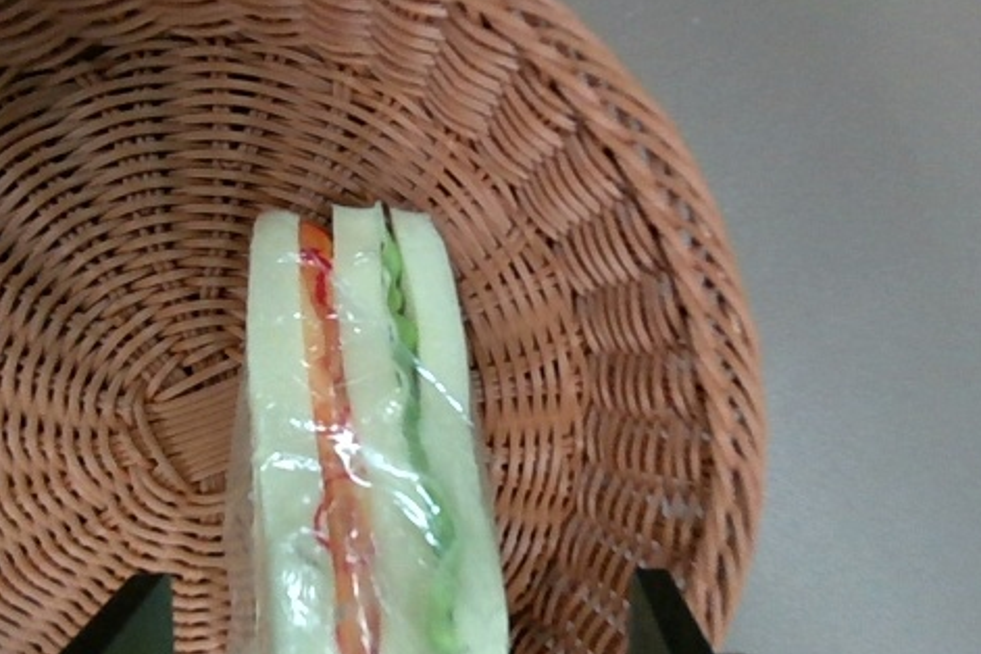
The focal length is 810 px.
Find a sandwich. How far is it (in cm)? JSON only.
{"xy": [380, 613], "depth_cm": 16.3}
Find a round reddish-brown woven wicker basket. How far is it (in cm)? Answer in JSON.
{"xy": [117, 51], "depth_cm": 21.5}
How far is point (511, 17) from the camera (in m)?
0.193
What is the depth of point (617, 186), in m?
0.210
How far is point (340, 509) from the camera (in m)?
0.168
